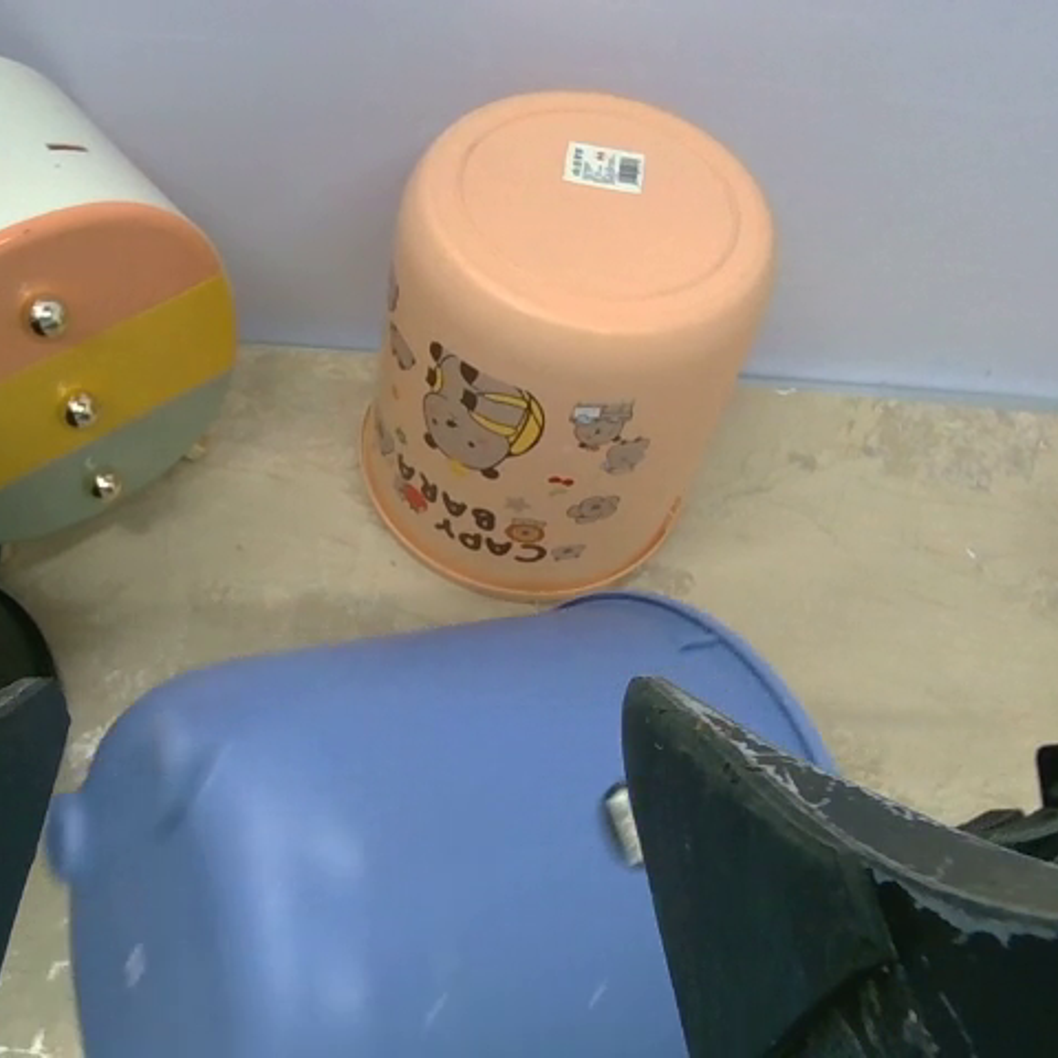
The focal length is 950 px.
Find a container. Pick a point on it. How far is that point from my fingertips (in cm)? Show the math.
Where the fingertips would meet: pixel (347, 692), depth ≈ 14.8 cm
Container: pixel (578, 287), depth ≈ 47.0 cm
Ahead = object depth - fingertip depth = 47.0 - 14.8 = 32.2 cm
Right of the fingertips ≈ 9.9 cm
Down from the fingertips ≈ -14.8 cm
Straight-line distance = √(ahead² + right² + down²) = √(32.2² + 9.9² + (-14.8)²) = 36.8 cm
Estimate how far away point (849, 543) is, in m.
0.70
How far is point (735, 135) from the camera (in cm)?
60.9
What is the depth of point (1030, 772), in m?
0.61
